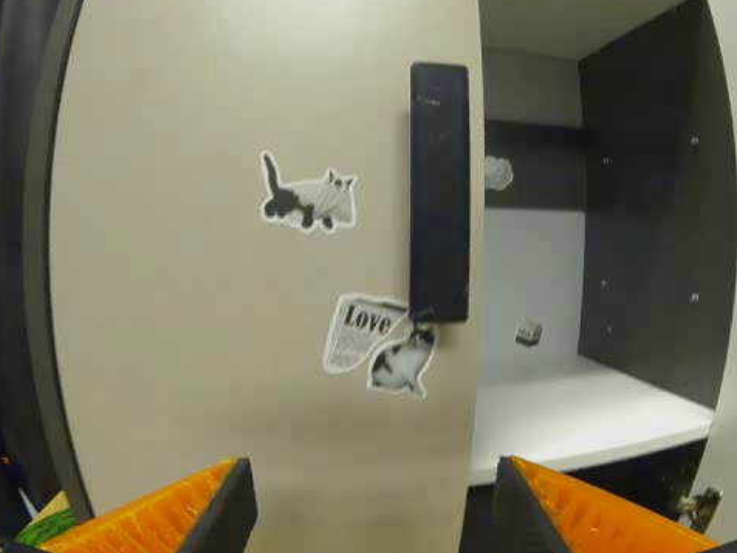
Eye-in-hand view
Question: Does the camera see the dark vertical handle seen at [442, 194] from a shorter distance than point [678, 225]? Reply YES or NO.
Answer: YES.

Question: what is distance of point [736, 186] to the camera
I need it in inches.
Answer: 11.9 inches.

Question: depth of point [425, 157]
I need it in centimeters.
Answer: 21.7 centimeters.

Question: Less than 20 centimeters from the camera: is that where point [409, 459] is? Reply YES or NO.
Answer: NO.

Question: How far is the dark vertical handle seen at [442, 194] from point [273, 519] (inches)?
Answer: 9.2 inches.

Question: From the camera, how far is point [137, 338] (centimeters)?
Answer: 24.0 centimeters.

